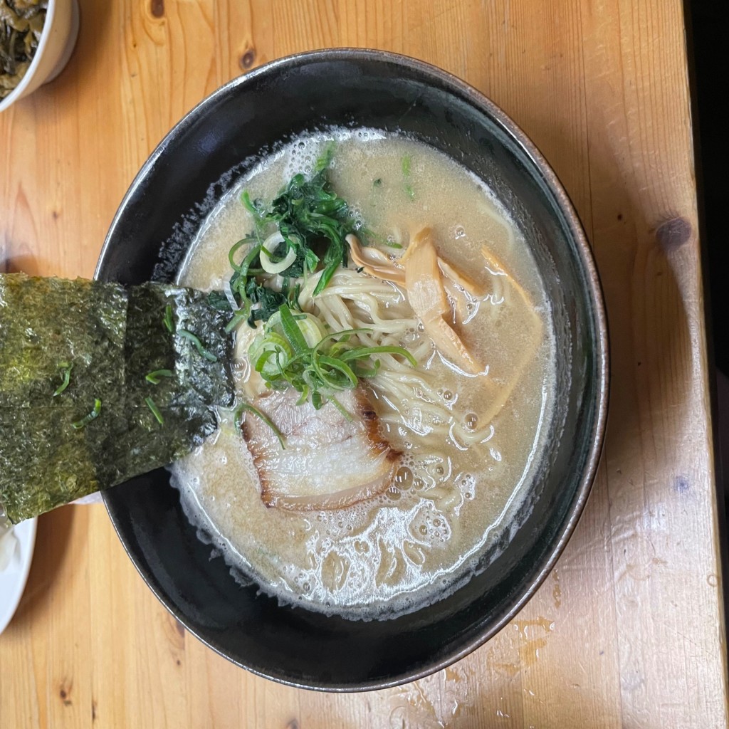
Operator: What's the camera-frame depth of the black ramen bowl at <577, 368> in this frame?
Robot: 276 millimeters or so.
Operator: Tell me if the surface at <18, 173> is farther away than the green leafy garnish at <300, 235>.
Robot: yes
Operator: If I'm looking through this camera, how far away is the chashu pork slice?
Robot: Roughly 320 millimeters from the viewpoint.
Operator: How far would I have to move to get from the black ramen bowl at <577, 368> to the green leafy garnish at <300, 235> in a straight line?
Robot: They're about 103 millimeters apart.
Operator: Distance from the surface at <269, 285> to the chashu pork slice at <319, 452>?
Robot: I'd say 60 millimeters.
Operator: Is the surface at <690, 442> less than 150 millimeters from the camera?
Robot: no
